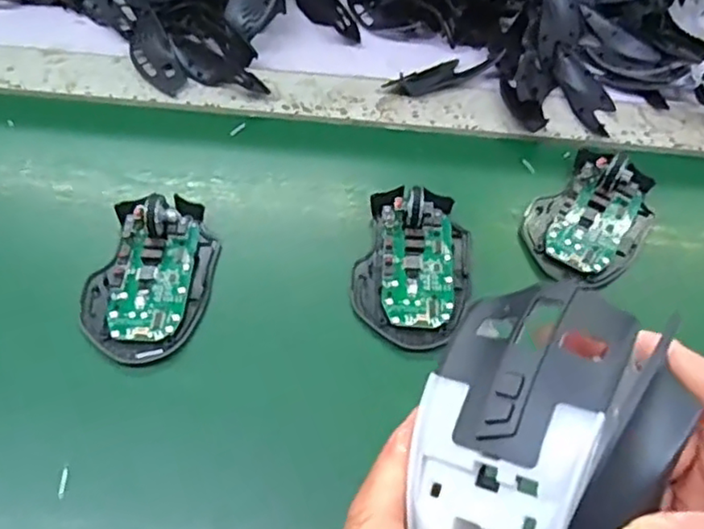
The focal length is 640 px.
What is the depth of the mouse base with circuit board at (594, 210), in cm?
44.1
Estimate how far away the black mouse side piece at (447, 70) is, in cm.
53.0
